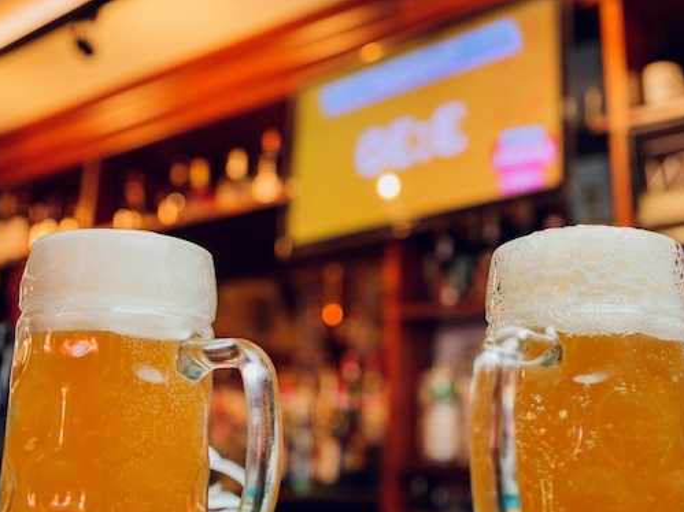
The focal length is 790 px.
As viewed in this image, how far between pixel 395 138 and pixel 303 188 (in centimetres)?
41

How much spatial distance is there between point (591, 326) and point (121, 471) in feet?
1.06

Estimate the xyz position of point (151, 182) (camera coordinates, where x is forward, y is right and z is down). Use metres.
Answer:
(3.82, -0.92, -0.36)

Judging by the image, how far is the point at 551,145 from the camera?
7.10ft

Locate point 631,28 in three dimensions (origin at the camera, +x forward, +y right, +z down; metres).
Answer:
(2.32, 0.84, -0.67)

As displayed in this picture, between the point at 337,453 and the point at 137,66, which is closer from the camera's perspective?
the point at 337,453

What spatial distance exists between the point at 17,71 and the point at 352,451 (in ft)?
7.41

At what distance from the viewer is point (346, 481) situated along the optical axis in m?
2.78

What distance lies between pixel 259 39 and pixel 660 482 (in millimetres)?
2856

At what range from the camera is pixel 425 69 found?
257 cm

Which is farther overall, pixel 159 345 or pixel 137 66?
pixel 137 66

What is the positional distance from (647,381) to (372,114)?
2.25 meters

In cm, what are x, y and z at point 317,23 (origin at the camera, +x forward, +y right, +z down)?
(295, -9, -87)

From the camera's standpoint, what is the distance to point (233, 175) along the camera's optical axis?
11.5 feet

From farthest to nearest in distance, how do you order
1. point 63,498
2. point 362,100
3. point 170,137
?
point 170,137
point 362,100
point 63,498

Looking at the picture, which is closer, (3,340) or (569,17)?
(3,340)

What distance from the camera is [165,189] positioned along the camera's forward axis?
3873 mm

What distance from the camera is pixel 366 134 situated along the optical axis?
8.86 ft

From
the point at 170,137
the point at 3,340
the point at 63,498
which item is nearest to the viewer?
the point at 63,498

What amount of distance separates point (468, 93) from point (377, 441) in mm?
1219

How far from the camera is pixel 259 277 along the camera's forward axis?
3725 millimetres

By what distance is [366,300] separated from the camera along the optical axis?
3.48m

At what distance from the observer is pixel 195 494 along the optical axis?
0.56 metres
